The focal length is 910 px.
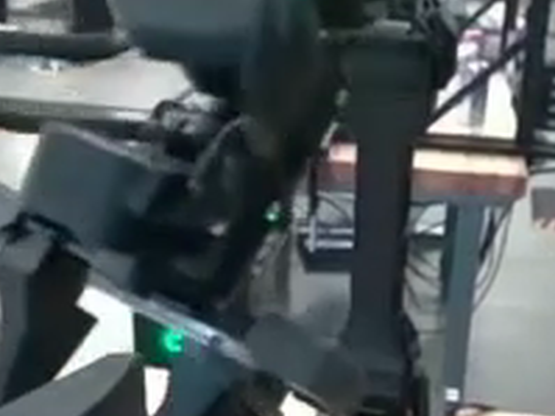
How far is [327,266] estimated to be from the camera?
2701 millimetres

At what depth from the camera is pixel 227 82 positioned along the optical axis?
331mm

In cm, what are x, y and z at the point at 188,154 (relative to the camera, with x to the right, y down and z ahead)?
(-3.4, -2.1, 36.2)

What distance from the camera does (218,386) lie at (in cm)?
36.3

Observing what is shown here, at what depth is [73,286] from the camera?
38.3 centimetres

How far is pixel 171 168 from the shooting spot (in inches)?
13.48

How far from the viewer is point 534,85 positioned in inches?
70.14

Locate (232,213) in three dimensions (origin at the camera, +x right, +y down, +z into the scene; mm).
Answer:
(-16, 2, 354)

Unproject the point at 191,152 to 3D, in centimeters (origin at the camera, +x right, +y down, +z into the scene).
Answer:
(-3.3, -2.2, 36.1)

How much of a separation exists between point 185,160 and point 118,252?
0.145ft

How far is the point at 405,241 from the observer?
677 mm

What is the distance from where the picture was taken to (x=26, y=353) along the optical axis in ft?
1.210

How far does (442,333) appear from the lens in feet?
6.694
